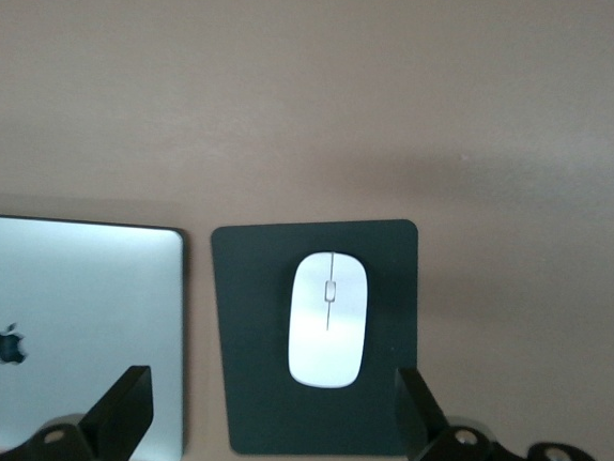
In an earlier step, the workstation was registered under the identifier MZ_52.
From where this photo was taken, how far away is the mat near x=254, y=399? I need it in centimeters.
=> 35.7 centimeters
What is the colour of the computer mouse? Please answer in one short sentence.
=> The computer mouse is white.
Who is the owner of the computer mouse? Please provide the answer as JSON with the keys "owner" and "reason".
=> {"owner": null, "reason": "The owner cannot be determined from the photo."}
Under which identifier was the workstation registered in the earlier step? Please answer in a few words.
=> Identifier MZ_52
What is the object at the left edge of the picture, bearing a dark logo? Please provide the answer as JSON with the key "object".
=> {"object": "laptop"}
